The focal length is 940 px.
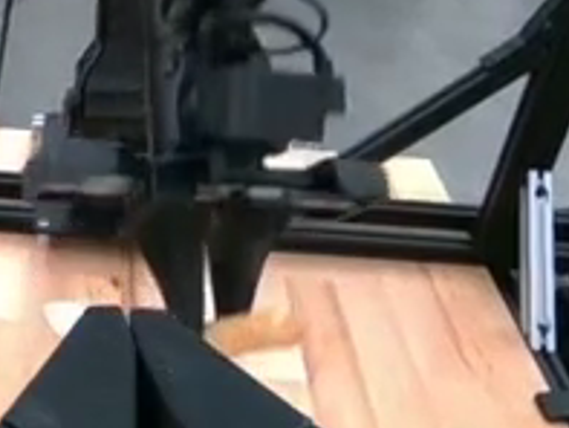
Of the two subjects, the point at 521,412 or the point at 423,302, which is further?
the point at 423,302

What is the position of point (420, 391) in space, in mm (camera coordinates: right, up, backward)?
(100, -139, -786)

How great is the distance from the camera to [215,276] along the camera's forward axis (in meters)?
0.49

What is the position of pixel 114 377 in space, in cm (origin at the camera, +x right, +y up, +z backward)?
(-1.5, -1.5, -8.4)

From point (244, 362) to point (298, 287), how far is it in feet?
0.38

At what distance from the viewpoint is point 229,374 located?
87 mm

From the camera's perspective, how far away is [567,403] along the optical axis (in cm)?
80.2

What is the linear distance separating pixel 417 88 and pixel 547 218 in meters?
2.46

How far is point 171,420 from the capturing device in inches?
3.11

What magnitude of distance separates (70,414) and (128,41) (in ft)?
2.35

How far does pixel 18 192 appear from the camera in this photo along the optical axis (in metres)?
0.88

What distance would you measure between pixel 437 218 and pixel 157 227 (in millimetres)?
549

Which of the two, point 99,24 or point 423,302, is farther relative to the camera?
point 423,302

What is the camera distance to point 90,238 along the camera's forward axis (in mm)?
859

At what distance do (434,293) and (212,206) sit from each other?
479mm

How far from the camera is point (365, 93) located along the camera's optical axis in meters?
3.20

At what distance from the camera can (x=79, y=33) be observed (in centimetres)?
320.7

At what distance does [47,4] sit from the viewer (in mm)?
3373

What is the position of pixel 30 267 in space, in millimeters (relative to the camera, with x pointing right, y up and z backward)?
(-225, -48, -809)

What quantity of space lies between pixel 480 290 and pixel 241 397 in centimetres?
85.5
